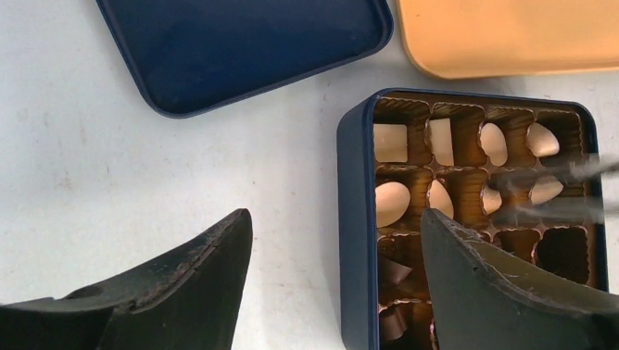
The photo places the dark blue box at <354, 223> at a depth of 25.7 cm.
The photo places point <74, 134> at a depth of 25.1 cm.
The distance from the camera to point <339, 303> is 28.2 cm.
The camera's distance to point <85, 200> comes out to 25.0 cm.
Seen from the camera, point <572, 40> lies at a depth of 34.9 cm.
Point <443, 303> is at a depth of 11.6 cm.
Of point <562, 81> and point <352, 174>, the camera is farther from point <562, 81>.
